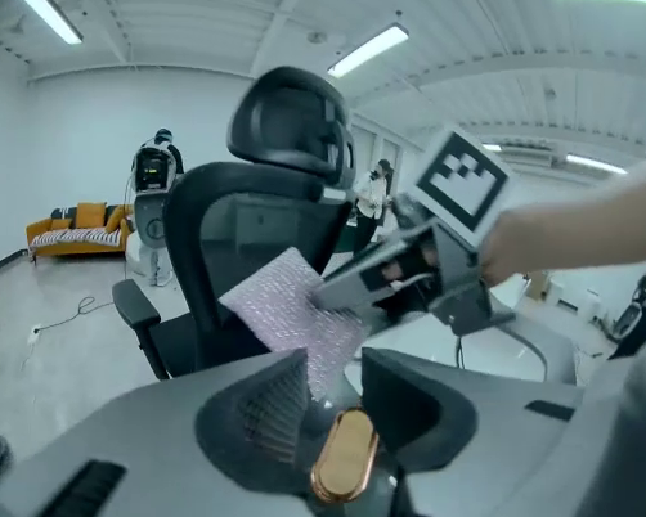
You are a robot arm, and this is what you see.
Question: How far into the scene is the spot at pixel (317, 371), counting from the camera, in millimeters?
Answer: It's roughly 160 millimeters from the lens.

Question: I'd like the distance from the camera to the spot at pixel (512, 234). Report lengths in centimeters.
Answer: 11.1 centimeters from the camera.

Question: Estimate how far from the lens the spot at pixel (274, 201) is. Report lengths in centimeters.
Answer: About 28.7 centimeters from the camera.

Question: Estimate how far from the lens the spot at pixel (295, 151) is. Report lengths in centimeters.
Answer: I'd estimate 27.9 centimeters.

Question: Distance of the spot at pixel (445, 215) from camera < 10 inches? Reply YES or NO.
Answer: YES.

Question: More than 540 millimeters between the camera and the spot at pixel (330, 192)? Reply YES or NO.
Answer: NO.

